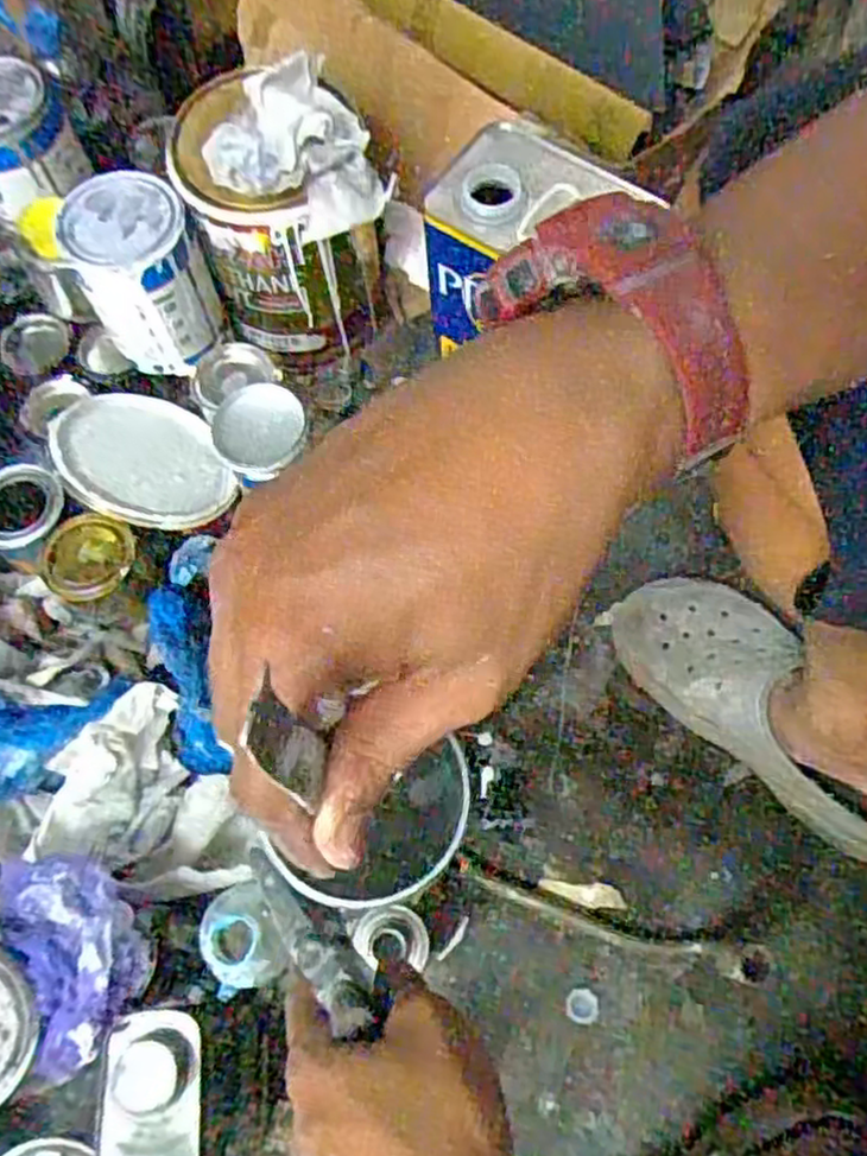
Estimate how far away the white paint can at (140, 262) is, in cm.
74.3
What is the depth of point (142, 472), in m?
0.726
